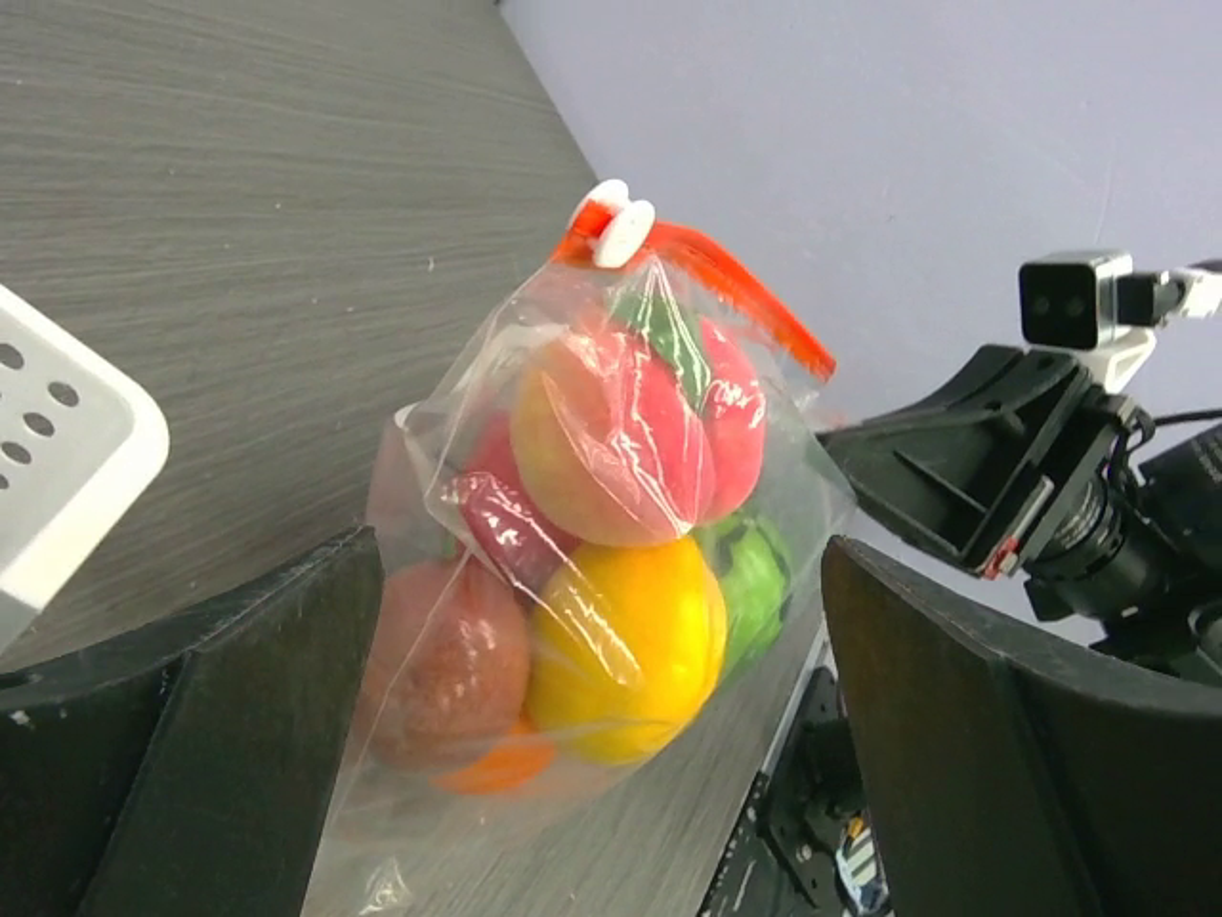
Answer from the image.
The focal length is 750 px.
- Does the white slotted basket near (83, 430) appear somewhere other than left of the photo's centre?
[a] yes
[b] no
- [b] no
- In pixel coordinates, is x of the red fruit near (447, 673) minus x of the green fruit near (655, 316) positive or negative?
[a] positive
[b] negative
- [b] negative
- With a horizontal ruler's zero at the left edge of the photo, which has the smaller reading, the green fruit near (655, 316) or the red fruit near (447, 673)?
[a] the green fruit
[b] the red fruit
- [b] the red fruit
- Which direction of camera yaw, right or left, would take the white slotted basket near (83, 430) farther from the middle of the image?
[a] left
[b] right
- [b] right
